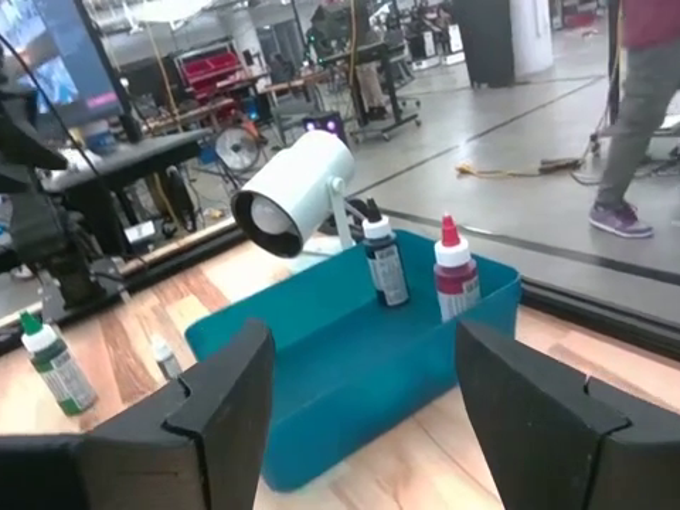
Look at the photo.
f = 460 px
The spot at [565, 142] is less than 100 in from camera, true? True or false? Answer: false
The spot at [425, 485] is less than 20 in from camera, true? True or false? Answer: true
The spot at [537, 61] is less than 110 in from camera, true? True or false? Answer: false
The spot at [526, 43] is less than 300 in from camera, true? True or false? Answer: true
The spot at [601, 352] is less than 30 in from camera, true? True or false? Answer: true
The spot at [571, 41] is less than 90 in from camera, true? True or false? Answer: false
